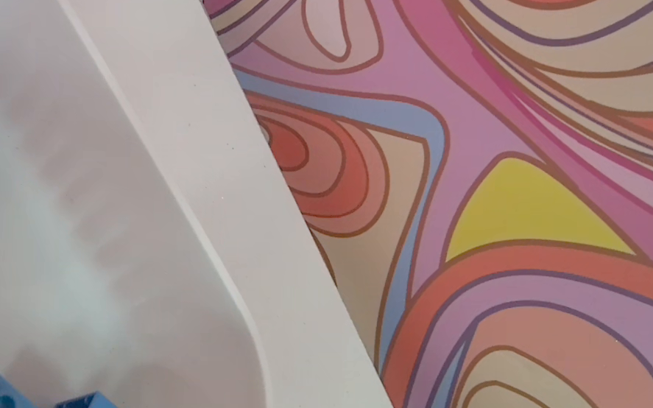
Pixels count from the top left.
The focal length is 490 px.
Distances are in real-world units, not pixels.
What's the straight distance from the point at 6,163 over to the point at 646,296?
Estimated: 0.409 meters.

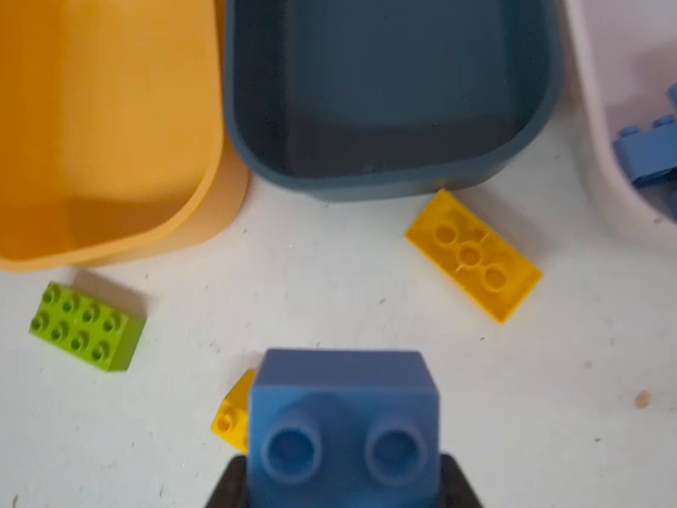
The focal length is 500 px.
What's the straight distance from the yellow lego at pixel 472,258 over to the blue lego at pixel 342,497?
Estimated: 0.189 meters.

